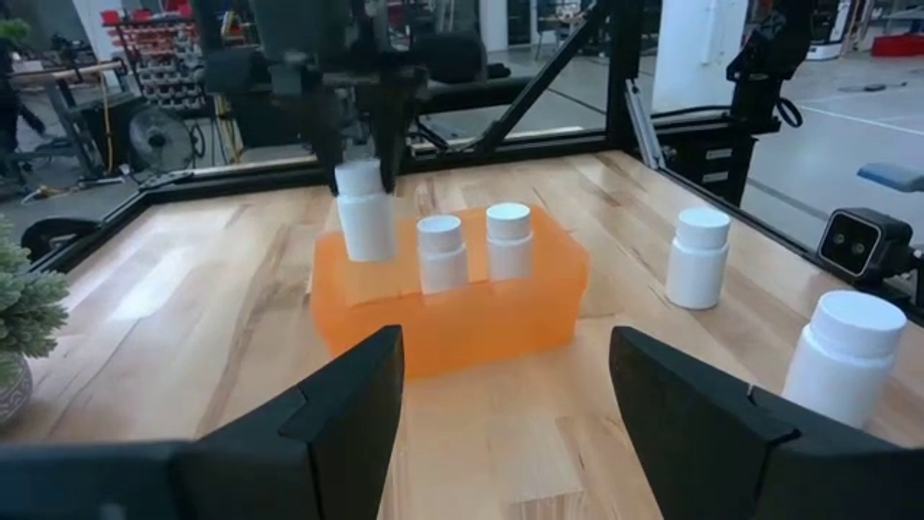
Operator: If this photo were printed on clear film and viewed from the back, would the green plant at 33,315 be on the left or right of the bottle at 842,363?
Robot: right
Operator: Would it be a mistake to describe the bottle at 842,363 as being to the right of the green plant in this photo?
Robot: no
